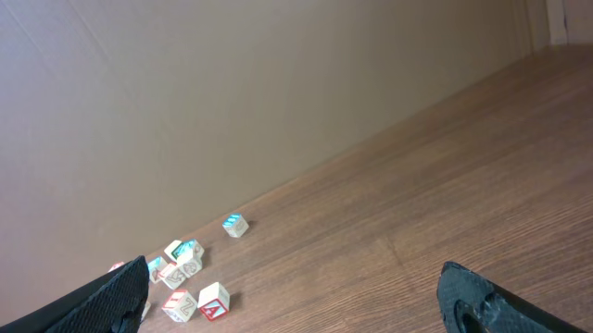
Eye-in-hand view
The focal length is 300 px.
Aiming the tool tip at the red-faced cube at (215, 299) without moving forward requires 100 mm to the left and 238 mm down.
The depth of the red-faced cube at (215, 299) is 377 mm.
